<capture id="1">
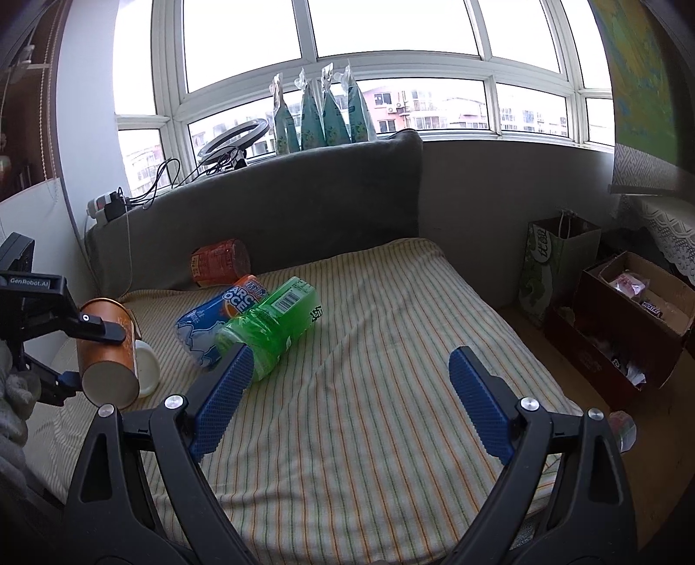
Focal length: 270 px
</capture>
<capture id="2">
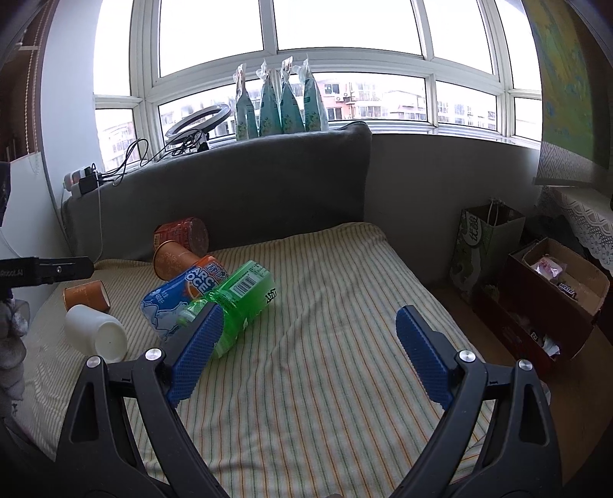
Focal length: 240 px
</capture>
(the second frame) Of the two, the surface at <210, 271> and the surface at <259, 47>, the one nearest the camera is the surface at <210, 271>.
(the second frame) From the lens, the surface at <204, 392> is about 18.5 centimeters away.
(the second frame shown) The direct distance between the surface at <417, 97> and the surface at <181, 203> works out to 135.9 centimeters.
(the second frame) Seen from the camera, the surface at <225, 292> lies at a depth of 24.0 centimeters.
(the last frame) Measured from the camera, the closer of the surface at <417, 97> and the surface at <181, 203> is the surface at <181, 203>.
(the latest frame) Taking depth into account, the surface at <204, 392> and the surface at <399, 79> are 150.2 centimeters apart.
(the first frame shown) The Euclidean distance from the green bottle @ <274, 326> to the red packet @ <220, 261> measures 23.8 centimeters.
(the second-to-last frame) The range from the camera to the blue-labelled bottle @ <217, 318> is 27.2 centimeters.
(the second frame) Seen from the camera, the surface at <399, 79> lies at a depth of 102.9 centimeters.
